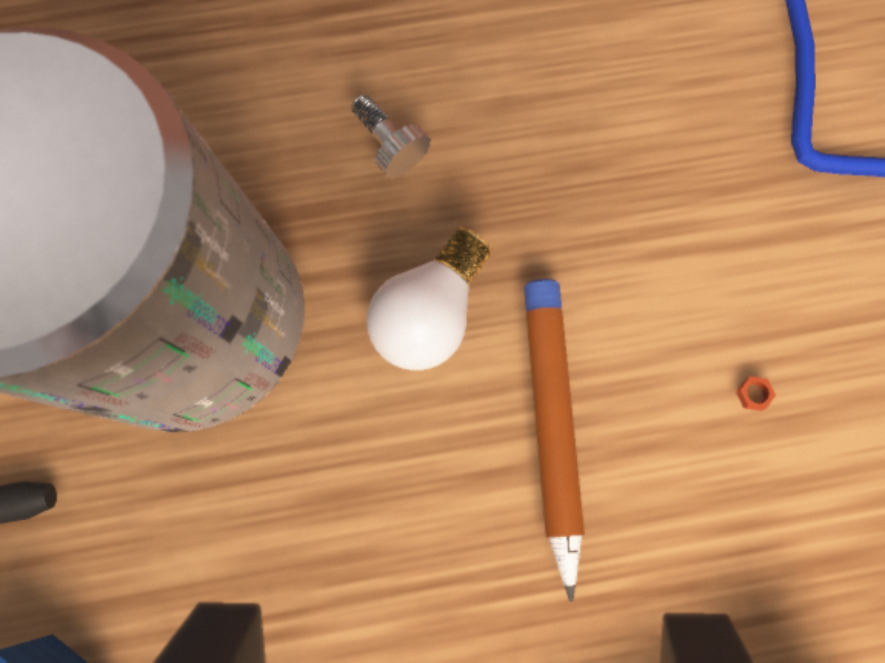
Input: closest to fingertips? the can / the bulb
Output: The can.
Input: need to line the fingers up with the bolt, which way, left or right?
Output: Left.
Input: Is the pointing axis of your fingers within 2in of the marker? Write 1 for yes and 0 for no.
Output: 1
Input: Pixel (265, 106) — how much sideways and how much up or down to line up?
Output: Left by 3in and up by 3in.
